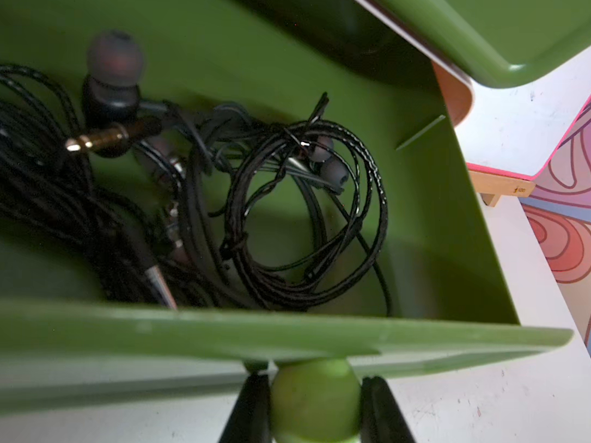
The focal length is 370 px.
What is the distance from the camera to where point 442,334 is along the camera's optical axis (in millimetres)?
88

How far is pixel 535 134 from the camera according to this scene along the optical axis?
1.366 feet

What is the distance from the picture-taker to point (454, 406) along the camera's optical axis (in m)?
0.290

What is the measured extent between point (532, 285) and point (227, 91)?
0.494 metres

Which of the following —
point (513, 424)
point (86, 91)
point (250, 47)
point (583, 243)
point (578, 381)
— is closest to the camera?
point (86, 91)

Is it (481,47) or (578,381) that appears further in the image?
(578,381)

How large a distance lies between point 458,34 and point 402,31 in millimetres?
21

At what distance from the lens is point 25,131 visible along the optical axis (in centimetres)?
10.2

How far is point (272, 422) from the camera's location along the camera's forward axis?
0.291 ft

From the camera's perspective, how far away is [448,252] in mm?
164

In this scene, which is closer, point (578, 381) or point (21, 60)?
point (21, 60)

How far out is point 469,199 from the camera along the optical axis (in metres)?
0.163

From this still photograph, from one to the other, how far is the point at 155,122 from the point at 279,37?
78 millimetres

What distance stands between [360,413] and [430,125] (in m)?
0.136

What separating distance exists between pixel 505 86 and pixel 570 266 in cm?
57.0

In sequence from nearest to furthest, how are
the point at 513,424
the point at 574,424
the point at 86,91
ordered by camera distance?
the point at 86,91, the point at 513,424, the point at 574,424

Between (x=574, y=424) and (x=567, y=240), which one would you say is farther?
(x=567, y=240)

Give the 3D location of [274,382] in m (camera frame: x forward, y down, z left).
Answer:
(0.090, 0.035, 0.004)

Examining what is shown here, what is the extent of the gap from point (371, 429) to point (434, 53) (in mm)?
125

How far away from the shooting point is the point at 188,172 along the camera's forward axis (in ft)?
0.395

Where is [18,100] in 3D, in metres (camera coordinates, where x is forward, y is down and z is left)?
(0.106, -0.032, 0.076)

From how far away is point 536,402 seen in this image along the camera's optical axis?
14.19 inches

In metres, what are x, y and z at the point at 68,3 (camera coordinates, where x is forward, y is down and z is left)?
(0.116, -0.064, 0.070)
